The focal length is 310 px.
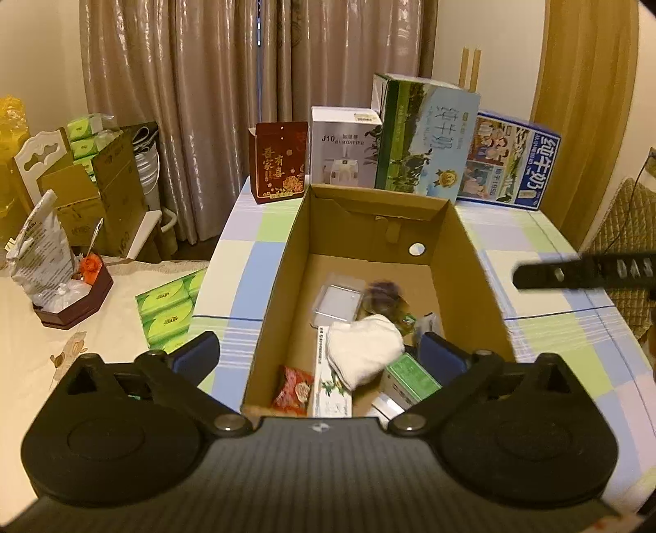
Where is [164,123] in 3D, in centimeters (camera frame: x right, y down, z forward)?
(-77.1, -67.7, 126.6)

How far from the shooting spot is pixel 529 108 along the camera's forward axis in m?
0.615

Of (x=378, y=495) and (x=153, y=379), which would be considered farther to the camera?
(x=153, y=379)

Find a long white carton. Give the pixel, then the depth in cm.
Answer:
(330, 390), 29.2 cm

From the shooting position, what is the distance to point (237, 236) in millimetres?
536

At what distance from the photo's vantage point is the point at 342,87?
1.261 m

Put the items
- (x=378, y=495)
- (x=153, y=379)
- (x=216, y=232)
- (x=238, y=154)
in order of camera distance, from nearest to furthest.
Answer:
(x=378, y=495) < (x=153, y=379) < (x=238, y=154) < (x=216, y=232)

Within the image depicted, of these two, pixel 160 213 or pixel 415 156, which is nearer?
pixel 415 156

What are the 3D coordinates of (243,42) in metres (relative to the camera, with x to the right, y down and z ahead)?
(-0.353, -0.995, 1.111)

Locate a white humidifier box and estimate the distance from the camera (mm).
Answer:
(345, 150), 562 mm

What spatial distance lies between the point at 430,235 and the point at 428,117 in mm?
249

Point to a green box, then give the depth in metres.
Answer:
[412, 375], 0.275 metres

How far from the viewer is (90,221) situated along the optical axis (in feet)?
2.652

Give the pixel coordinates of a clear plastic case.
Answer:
(338,301)

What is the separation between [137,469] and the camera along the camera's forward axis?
0.039 m

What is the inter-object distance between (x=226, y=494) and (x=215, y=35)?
1.587m

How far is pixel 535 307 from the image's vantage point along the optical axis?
42.1 centimetres

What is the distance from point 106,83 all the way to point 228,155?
864mm

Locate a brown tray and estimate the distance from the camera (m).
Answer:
[74, 301], 0.648 m

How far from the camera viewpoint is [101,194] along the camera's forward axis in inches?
31.16

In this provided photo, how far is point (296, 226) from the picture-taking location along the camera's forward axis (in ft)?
1.159

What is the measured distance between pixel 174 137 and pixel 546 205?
5.321 ft

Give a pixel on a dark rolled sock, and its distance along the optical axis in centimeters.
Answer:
(383, 297), 38.8 centimeters
